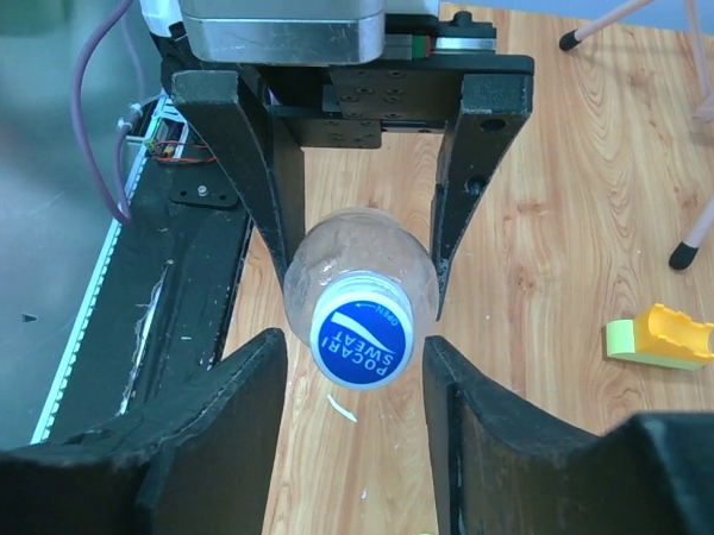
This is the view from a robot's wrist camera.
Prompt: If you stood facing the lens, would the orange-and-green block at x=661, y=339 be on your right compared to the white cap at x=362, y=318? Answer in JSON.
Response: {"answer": "no"}

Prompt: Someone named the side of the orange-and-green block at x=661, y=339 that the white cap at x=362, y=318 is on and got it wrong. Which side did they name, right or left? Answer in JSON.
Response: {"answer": "right"}

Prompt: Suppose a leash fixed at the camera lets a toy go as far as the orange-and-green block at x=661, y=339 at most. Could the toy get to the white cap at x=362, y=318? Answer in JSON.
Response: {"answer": "yes"}

